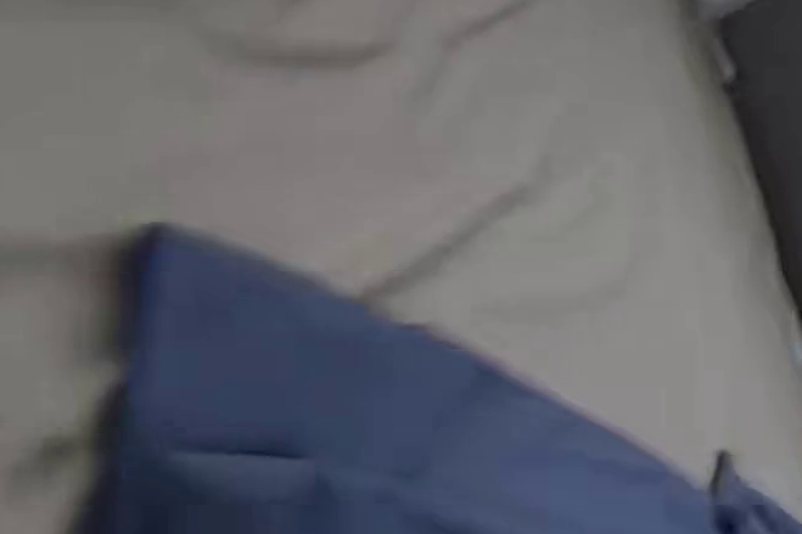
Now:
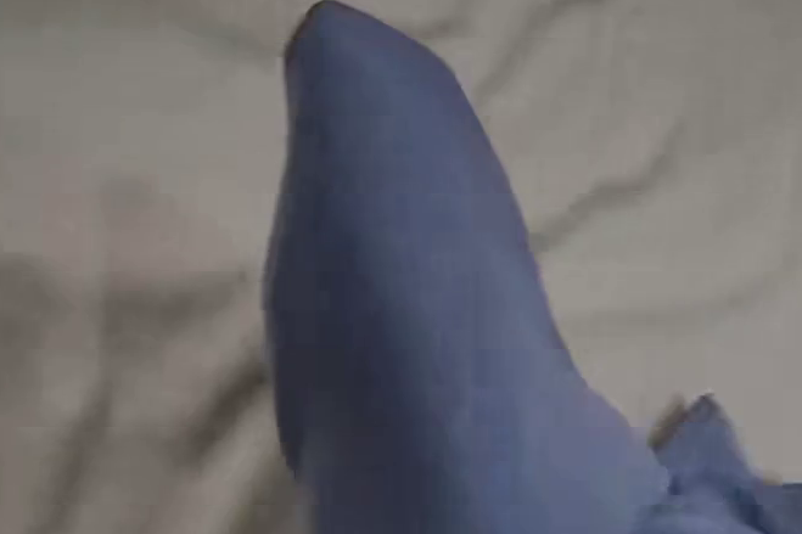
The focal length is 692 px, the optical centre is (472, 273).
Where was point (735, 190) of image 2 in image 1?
[591, 204]
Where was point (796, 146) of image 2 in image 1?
[633, 168]
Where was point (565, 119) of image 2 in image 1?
[469, 137]
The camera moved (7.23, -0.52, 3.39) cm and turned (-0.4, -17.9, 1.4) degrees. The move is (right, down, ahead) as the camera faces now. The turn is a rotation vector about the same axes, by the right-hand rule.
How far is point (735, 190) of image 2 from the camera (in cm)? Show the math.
Match in image 1: (591, 204)
Lens distortion: too large to triangulate
Depth by eye ≈ 44.1 cm
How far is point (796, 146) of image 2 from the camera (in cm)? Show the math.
Match in image 1: (633, 168)
Lens distortion: too large to triangulate
Depth by eye ≈ 54.3 cm
